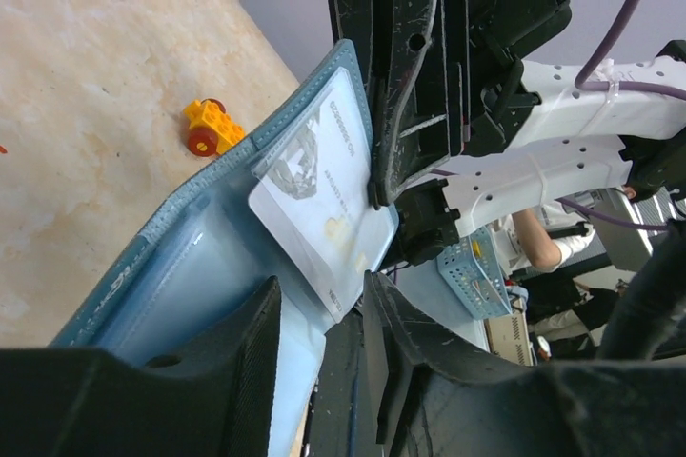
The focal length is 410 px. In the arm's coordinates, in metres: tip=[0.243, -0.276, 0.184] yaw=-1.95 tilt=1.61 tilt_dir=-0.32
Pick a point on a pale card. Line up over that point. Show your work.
Pale card: pixel (322, 205)
Going straight down, the gripper lands at: (315, 287)
Error right in the picture ~ -0.016 m
Error up in the picture ~ 0.021 m
Picture right, in the arm's axes = (cos(yaw), sin(yaw)) = (cos(-1.95), sin(-1.95)) = (-0.370, -0.929)
Picture up, in the arm's axes = (-sin(yaw), cos(yaw)) = (0.929, -0.370)
Move = error right * picture right + error up * picture up = -0.016 * (-0.370, -0.929) + 0.021 * (0.929, -0.370) = (0.025, 0.007) m
New position = tip + move = (0.243, -0.276) + (0.025, 0.007) = (0.268, -0.269) m
Length of the move = sqrt(0.025**2 + 0.007**2) = 0.026 m
Lined up before moving (within 0.02 m)? 0.026 >= 0.02, so no
